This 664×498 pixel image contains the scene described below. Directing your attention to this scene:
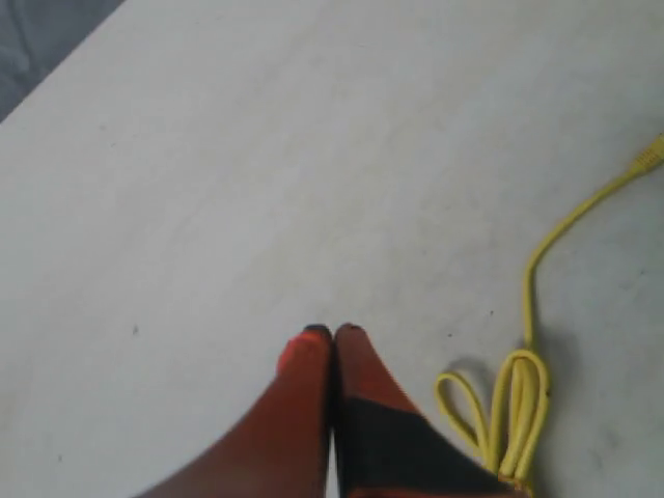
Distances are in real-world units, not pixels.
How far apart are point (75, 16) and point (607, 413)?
1.927ft

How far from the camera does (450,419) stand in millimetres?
261

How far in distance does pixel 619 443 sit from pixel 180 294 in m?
0.255

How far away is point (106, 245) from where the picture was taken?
356 millimetres

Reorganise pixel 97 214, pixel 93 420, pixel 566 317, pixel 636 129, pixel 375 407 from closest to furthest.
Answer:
1. pixel 375 407
2. pixel 566 317
3. pixel 636 129
4. pixel 93 420
5. pixel 97 214

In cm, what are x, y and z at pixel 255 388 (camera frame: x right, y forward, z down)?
(-4.3, 29.6, 9.4)

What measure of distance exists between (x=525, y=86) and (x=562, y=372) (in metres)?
0.170

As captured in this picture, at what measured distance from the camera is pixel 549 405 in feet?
0.841

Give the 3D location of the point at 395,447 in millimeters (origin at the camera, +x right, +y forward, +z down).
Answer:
(9, 70, 30)

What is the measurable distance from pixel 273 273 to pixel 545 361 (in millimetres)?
160

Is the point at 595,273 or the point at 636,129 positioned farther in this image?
the point at 636,129

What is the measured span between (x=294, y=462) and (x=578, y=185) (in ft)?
0.890

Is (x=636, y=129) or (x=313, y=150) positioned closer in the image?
(x=636, y=129)

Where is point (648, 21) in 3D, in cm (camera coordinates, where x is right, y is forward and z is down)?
(19.3, 31.2, -12.4)

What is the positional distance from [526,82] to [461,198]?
0.282 feet

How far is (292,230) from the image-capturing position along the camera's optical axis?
0.324 m

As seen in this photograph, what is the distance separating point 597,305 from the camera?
26.6 centimetres

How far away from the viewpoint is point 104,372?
0.324 m

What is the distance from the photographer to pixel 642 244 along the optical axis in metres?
0.270

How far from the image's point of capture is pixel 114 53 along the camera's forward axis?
41.8 centimetres

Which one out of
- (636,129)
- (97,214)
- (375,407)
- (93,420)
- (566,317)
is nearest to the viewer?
(375,407)

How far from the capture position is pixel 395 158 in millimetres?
323

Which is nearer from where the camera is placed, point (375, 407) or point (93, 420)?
point (375, 407)
